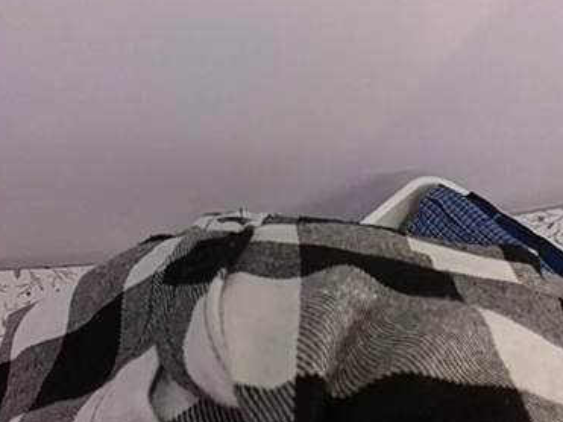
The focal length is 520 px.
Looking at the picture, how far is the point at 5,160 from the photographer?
22.27 inches

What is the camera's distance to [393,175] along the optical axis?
2.417 feet

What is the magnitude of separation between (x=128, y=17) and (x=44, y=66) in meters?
0.107

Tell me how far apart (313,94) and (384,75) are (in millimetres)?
94

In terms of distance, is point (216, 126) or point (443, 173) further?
point (443, 173)

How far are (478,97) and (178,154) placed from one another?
41.7cm

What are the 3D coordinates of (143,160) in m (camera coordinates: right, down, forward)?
(-0.169, -0.060, 0.617)

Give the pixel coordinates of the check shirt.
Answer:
(413, 392)

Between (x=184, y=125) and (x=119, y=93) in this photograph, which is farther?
(x=184, y=125)

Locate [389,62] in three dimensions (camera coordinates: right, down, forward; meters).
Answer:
(0.132, -0.181, 0.606)

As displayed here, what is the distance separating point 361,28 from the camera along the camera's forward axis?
22.28 inches

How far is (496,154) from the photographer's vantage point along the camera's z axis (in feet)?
2.507

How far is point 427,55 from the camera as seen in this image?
0.611 m

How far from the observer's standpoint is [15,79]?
19.89 inches

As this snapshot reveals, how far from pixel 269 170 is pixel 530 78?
1.321ft

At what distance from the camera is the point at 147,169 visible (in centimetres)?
62.6

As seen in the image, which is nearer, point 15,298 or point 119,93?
point 119,93

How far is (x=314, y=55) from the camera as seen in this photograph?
0.577 metres
